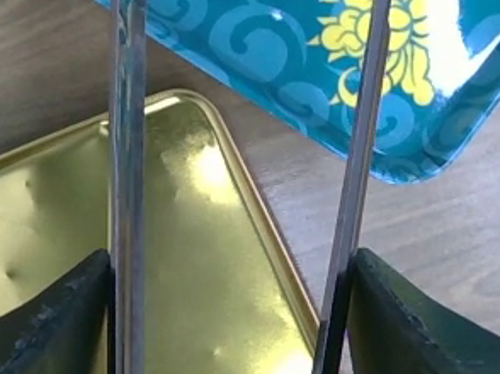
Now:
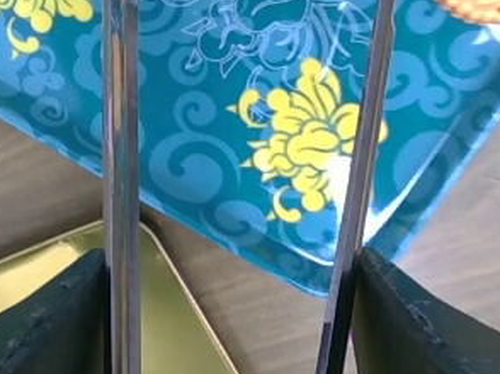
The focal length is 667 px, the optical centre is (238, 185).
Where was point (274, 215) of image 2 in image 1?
[338, 98]
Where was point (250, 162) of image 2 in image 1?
[318, 39]
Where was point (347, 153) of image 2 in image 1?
[416, 35]
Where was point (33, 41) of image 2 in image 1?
out of view
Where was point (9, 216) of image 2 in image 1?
[42, 98]
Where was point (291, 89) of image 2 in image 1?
out of view
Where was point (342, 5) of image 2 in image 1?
out of view
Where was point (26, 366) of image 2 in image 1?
on the gripper
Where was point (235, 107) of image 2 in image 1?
out of view
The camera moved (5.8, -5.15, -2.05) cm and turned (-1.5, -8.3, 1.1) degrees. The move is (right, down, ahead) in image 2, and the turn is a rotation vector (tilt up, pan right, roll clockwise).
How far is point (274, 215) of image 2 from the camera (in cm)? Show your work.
In image 1: (338, 98)
Lens distortion: small
Corrected for the turn = (338, 98) rotated by (1.5, 8.3, -1.1) degrees = (438, 74)
Parallax in x = 438 − 274 = 164 px
Pixels from centre = 438 − 238 = 200 px
Depth = (focal length × move right − pixels from centre × move ahead) ÷ parallax = (667 × 5.8 − 200 × (-2.05)) ÷ 164 = (3868.6 − (-410)) ÷ 164 = 4278.6 ÷ 164 = 26.1 cm
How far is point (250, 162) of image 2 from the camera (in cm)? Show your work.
In image 1: (318, 39)
Lens distortion: small
Corrected for the turn = (318, 39) rotated by (1.5, 8.3, -1.1) degrees = (416, 14)
Parallax in x = 416 − 250 = 166 px
Pixels from centre = 416 − 238 = 178 px
Depth = (focal length × move right − pixels from centre × move ahead) ÷ parallax = (667 × 5.8 − 178 × (-2.05)) ÷ 166 = (3868.6 − (-364.9)) ÷ 166 = 4233.5 ÷ 166 = 25.5 cm
